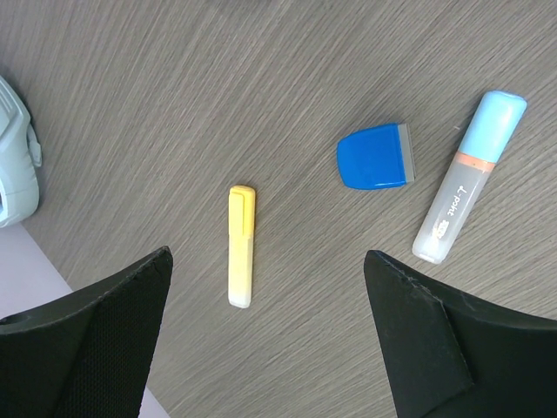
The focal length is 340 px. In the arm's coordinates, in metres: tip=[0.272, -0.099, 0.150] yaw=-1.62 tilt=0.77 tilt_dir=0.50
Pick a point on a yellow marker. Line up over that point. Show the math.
Yellow marker: at (242, 195)
Where the gripper would land: (350, 196)
Gap right in the image ~ -0.090 m
Gap up in the image ~ -0.004 m
Image right, in the arm's axes = (cos(yaw), sin(yaw)) = (cos(-1.62), sin(-1.62)) = (-0.049, -0.999)
Image up, in the arm's axes = (-sin(yaw), cos(yaw)) = (0.999, -0.049)
Move = gap right * image right + gap up * image up = -0.090 * (-0.049, -0.999) + (-0.004) * (0.999, -0.049) = (0.000, 0.090) m
New position = tip + move = (0.272, -0.099) + (0.000, 0.090) = (0.272, -0.009) m
Length of the move = sqrt(0.000**2 + 0.090**2) = 0.090 m
Lined up already (within 0.02 m)? 0.090 >= 0.02, so no
